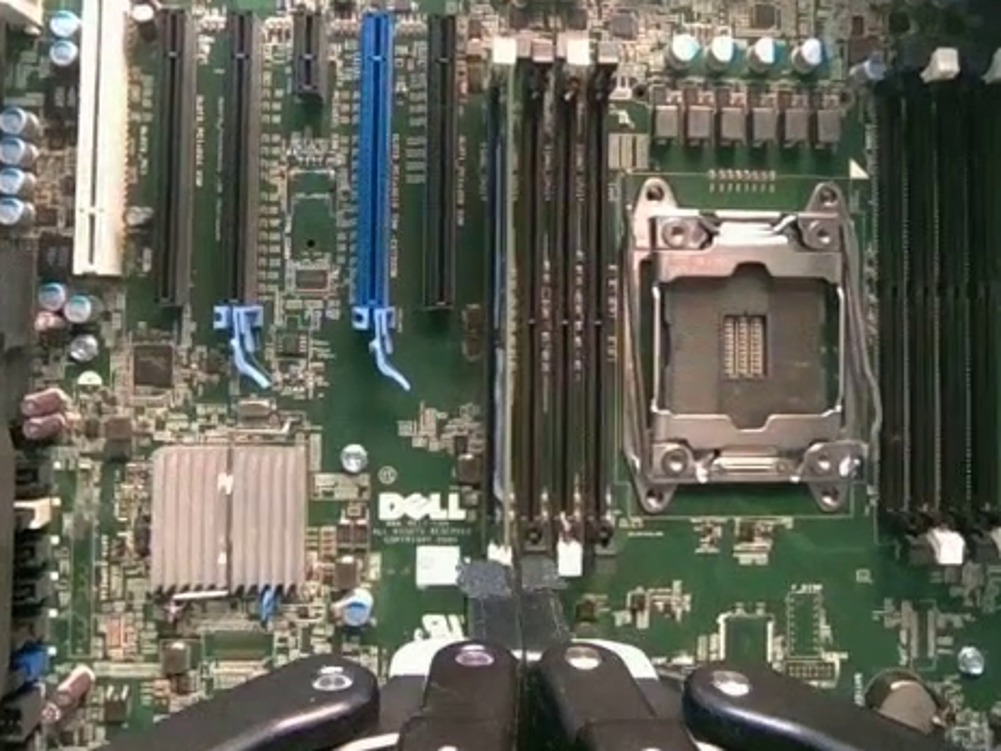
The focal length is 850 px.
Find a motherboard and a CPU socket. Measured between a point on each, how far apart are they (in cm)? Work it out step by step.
Motherboard: pixel (538, 221), depth: about 26.7 cm
CPU socket: pixel (743, 365), depth: about 26.8 cm
Offset in the image plane: about 7.9 cm
Depth offset = 26.8 - 26.7 = 0.1 cm
Straight-line distance = sqrt(offset in the image plane^2 + depth offset^2) = sqrt(7.9^2 + 0.1^2) = 7.9 cm
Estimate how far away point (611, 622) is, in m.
0.264
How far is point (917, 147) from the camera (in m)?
0.272
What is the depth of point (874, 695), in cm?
26.5
